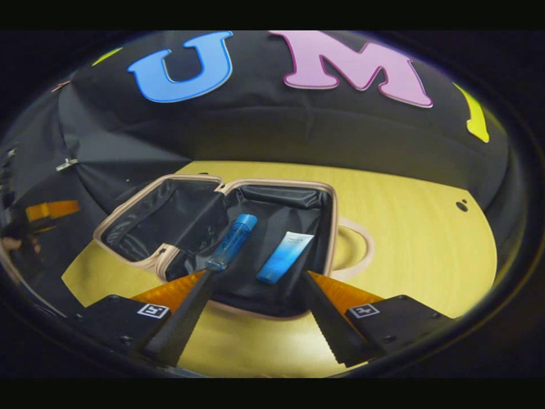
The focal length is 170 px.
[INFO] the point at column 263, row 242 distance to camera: 29.8 centimeters
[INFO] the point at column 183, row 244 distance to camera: 23.9 centimeters
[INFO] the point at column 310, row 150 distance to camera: 47.4 centimeters
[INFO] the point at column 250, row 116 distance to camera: 40.7 centimeters
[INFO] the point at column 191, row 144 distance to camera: 53.1 centimeters
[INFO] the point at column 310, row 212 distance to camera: 34.0 centimeters
